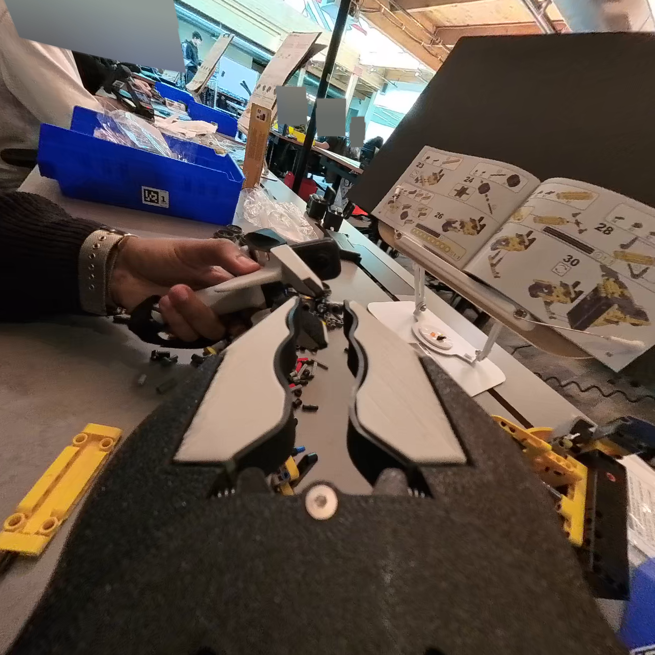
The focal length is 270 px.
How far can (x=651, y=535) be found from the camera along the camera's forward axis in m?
0.298

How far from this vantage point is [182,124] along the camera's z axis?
1460mm

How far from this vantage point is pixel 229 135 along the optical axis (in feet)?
5.934

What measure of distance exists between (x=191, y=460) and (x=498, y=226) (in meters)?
0.387

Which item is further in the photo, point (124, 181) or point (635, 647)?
point (124, 181)

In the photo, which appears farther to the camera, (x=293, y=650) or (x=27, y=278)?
(x=27, y=278)

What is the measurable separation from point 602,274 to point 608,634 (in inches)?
12.73

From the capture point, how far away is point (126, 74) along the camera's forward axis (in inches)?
39.17

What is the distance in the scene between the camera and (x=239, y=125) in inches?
50.74

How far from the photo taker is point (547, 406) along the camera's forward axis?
43.7 centimetres

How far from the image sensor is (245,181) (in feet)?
2.955

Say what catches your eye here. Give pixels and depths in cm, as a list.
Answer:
- yellow-black model (553, 461): 23.2 cm
- blue bin (134, 177): 45.7 cm
- yellow beam (60, 485): 16.8 cm
- open instruction booklet (514, 227): 30.8 cm

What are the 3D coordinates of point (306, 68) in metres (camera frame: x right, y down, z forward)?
(-0.371, -4.647, 4.935)

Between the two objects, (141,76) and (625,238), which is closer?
(625,238)

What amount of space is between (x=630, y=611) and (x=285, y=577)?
1.168ft

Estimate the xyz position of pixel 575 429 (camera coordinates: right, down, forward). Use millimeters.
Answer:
(235, 97, 261)

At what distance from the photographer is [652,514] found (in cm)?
32.4

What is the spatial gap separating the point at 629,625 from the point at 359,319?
1.066ft
